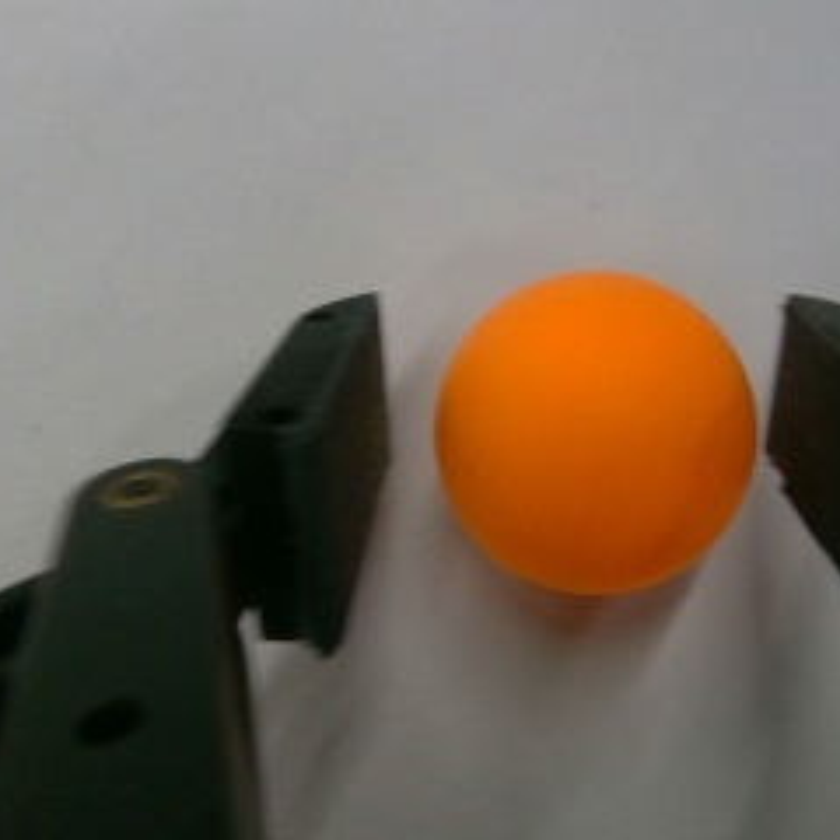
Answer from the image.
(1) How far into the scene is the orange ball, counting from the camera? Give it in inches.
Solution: 3.1 inches
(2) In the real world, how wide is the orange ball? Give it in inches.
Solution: 1.4 inches
